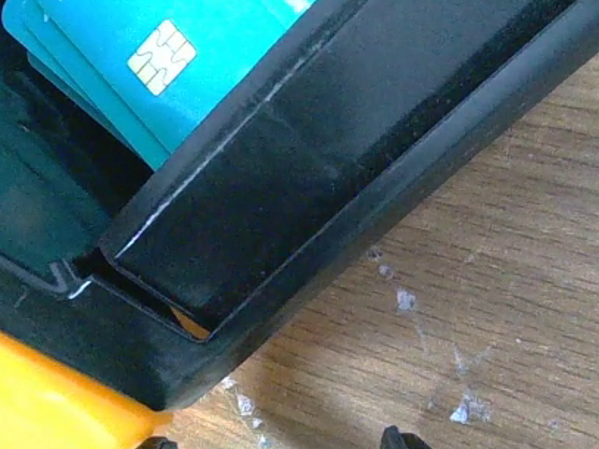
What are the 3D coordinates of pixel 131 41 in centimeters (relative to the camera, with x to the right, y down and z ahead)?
(-3.0, -3.2, 10.4)

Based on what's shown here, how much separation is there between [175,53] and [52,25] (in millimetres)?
25

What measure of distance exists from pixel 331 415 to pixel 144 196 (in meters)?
0.058

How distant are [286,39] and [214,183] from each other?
0.019m

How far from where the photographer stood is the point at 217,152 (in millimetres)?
72

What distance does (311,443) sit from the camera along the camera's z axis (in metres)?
0.107

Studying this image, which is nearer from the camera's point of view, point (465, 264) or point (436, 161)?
point (436, 161)

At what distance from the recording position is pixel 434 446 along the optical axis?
9.8 centimetres

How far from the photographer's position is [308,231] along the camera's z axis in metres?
0.076

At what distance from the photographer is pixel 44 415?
7.8 centimetres

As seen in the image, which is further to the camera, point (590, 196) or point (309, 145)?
point (590, 196)

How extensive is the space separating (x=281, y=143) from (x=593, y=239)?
0.055 m

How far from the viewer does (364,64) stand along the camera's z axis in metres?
0.070

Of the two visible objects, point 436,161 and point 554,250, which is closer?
point 436,161

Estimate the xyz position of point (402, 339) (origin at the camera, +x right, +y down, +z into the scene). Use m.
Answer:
(0.019, 0.021, 0.103)

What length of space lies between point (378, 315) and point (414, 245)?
0.014m

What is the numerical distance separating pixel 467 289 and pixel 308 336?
1.22 inches

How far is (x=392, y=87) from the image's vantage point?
0.071 meters

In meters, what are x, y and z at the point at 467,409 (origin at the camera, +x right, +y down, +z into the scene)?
(0.029, 0.032, 0.097)

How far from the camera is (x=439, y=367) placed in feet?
0.329

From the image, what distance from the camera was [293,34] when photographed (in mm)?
70
